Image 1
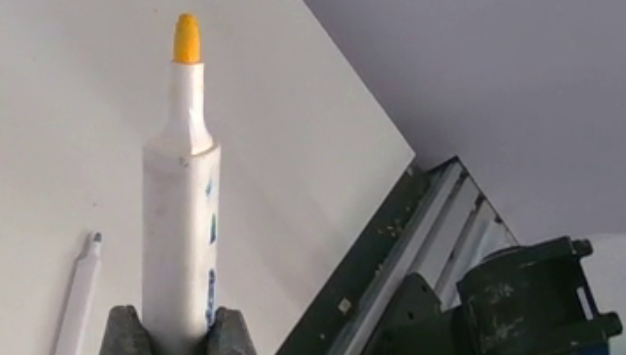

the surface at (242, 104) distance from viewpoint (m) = 0.567
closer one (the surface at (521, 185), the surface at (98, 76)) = surface at (98, 76)
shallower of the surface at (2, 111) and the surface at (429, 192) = surface at (2, 111)
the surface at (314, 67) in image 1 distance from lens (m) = 0.683
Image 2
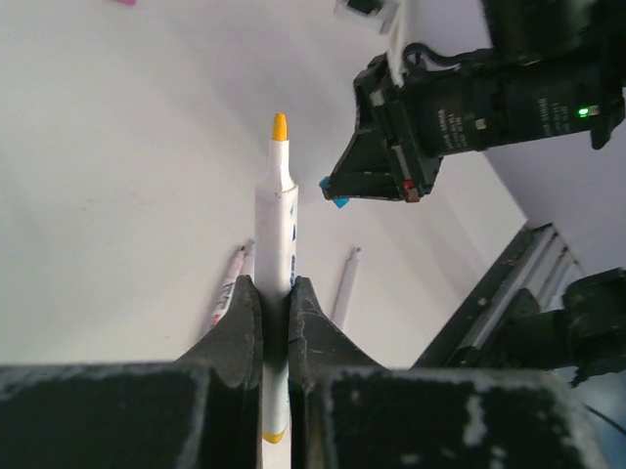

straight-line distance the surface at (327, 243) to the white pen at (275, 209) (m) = 0.309
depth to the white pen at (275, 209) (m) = 0.109
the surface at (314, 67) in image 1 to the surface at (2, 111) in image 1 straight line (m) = 0.342
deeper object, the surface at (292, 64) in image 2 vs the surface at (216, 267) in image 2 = surface at (292, 64) in image 2
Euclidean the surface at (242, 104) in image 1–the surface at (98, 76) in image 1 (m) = 0.133
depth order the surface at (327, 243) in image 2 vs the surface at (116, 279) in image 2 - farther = surface at (327, 243) in image 2
